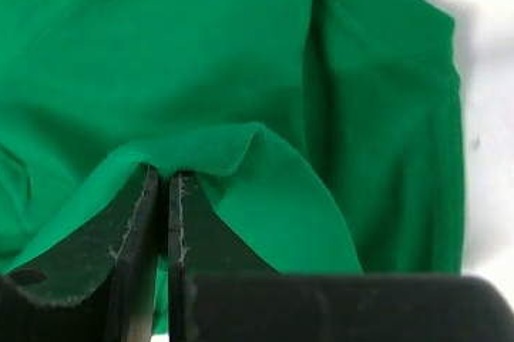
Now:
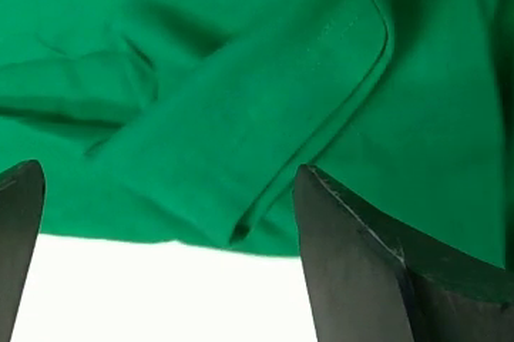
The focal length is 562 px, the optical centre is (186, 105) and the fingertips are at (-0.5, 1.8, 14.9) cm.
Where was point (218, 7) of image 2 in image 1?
[81, 104]
